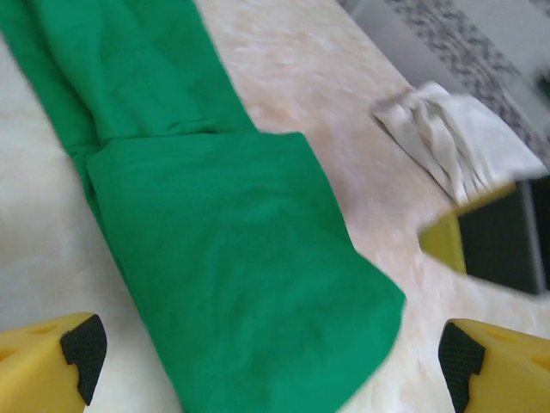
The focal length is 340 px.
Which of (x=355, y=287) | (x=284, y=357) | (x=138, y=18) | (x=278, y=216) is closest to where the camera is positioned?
(x=284, y=357)

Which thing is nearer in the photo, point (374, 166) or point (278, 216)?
point (278, 216)

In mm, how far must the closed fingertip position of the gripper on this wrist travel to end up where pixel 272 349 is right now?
97

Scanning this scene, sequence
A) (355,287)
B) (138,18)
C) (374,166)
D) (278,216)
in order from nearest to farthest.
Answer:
(355,287), (278,216), (138,18), (374,166)

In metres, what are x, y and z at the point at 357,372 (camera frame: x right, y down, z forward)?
(0.053, 0.097, 0.201)

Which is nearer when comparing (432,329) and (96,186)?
(96,186)

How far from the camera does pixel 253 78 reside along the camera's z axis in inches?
14.08

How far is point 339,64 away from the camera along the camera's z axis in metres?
0.473

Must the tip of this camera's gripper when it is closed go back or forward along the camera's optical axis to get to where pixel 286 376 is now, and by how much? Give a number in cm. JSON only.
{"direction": "forward", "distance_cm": 8.2}

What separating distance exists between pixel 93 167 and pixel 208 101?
4.76 inches

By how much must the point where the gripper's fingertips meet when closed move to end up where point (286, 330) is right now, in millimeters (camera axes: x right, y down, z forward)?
(9, 34, 97)

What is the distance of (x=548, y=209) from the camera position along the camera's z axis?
0.167 m

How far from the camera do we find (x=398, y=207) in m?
0.365

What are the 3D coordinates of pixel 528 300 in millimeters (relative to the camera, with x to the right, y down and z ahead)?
(308, 108, 396)

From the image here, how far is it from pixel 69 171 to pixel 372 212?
264 millimetres

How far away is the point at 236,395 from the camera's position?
6.44 inches

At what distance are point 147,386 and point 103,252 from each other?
0.079m

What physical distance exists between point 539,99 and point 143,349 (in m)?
0.633

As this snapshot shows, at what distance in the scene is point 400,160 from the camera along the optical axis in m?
0.420

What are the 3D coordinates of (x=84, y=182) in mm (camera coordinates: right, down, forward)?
(-114, -16, 208)

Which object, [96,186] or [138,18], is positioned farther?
[138,18]

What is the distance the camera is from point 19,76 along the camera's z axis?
22.9 cm

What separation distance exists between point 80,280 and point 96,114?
0.342 feet

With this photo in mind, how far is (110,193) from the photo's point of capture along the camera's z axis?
0.638 ft

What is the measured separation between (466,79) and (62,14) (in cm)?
58.8

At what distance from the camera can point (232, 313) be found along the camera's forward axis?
186mm

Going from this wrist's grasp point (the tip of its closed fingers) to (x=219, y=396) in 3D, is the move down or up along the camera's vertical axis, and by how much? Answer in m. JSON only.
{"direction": "down", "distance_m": 0.056}
